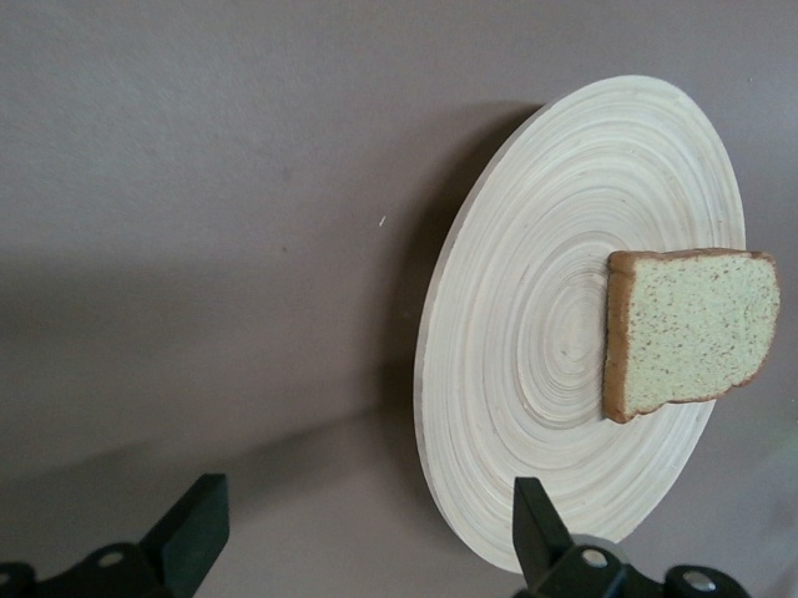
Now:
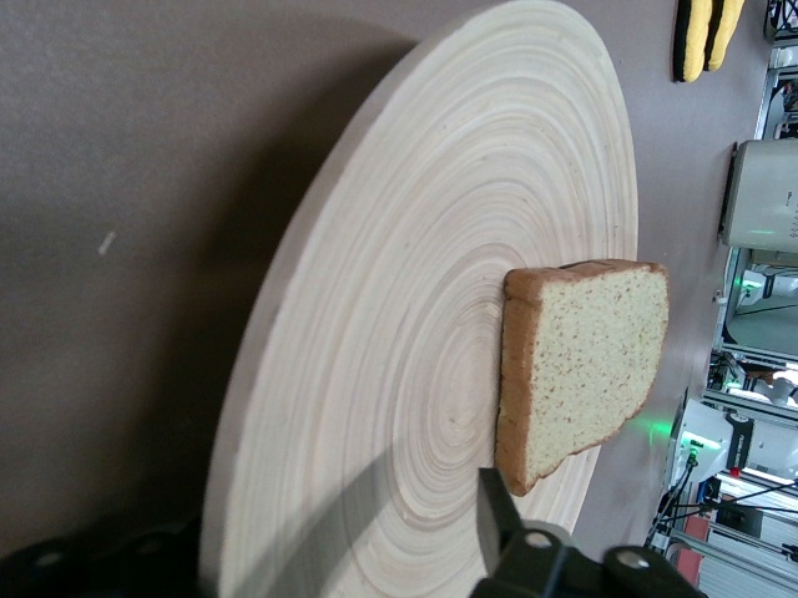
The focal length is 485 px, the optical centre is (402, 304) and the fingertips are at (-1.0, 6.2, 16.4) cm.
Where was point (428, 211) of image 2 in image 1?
[540, 206]
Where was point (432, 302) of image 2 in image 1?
[546, 265]
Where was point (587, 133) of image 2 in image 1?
[678, 150]
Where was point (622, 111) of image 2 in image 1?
[711, 131]
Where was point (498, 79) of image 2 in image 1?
[586, 126]
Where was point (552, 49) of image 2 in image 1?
[630, 101]
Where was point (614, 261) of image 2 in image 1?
[718, 249]
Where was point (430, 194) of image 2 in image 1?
[541, 196]
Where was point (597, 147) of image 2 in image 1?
[690, 159]
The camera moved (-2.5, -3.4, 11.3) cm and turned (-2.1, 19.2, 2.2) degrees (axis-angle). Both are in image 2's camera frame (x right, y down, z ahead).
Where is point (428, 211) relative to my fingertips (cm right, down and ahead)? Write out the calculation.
In image 1: (540, 206)
Lens distortion: small
With the camera's turn undone = (540, 206) rotated by (2.1, -19.2, -2.2) degrees = (370, 189)
Parallax in x = 370 - 428 = -58 px
Pixels from centre = 370 - 402 = -32 px
Depth = (focal length · move right - pixels from centre · move ahead) / parallax = (485 · (-2.5) - (-32) · 11.3) / (-58) = (-1212.5 - (-361.6)) / (-58) = -850.9 / (-58) = 14.7 cm
Right of the camera = (x - centre x) · depth / focal length = (428 - 402) · 14.7 / 485 = 0.8 cm
Down from the camera = (y - centre y) · depth / focal length = (211 - 304) · 14.7 / 485 = -2.8 cm
Offset = (right, down, depth) - fingertips = (0.8, -2.8, 14.7) - (-1.0, 6.2, 16.4) = (1.8, -9.0, -1.7) cm
Between the fingers? no
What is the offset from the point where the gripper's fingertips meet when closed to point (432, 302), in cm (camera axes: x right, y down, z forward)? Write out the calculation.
In image 1: (546, 265)
Lens distortion: small
With the camera's turn undone = (546, 265) rotated by (2.1, -19.2, -2.2) degrees = (378, 247)
Parallax in y = 247 - 302 = -55 px
Pixels from centre = 247 - 304 = -57 px
Depth = (focal length · move down - pixels from centre · move ahead) / parallax = (485 · (-3.4) - (-57) · 11.3) / (-55) = (-1649 - (-644.1)) / (-55) = -1004.9 / (-55) = 18.3 cm
Right of the camera = (x - centre x) · depth / focal length = (432 - 402) · 18.3 / 485 = 1.1 cm
Down from the camera = (y - centre y) · depth / focal length = (302 - 304) · 18.3 / 485 = -0.1 cm
Offset = (right, down, depth) - fingertips = (1.1, -0.1, 18.3) - (-1.0, 6.2, 16.4) = (2.1, -6.3, 1.9) cm
Between the fingers? no
